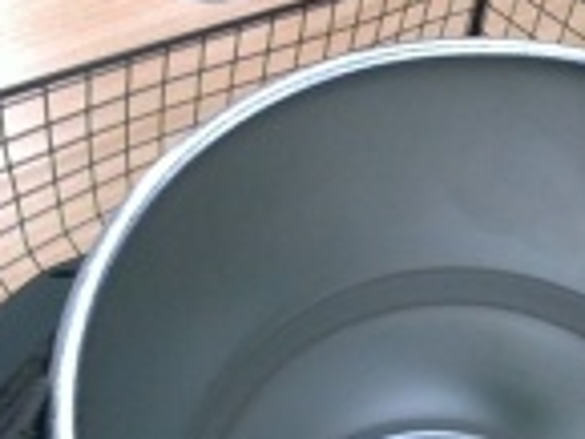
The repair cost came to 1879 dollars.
what's the real distance the point at pixel 522,428 to the surface at 401,26
[millimetres] A rough figure will do. Reply in plain English.
In the real scene, the point at pixel 522,428 and the surface at 401,26 are separated by 349 mm, point to point.
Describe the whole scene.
A large round container with a dark grey inside and a shiny silver rim fills most of the view. Behind it is a dark wire mesh, with a light wood-coloured surface beyond. Something dark sits at the lower left, outside the rim.
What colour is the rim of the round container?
Shiny silver
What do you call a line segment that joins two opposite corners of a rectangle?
It is called a diagonal.
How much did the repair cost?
1879 dollars
Is the surface at 357,388 set back farther from the camera than the surface at 10,255?
no
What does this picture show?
It shows a close view into a round, dark grey container with a wire mesh behind it.
